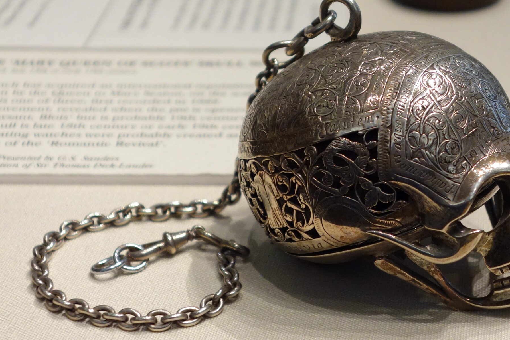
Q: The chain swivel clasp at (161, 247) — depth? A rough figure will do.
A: 23 cm.
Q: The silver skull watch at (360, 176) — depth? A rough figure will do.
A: 20 cm.
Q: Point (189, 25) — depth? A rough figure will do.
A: 32 cm.
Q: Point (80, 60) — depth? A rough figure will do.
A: 30 cm.
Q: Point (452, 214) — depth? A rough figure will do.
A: 19 cm.
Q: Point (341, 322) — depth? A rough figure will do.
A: 21 cm.
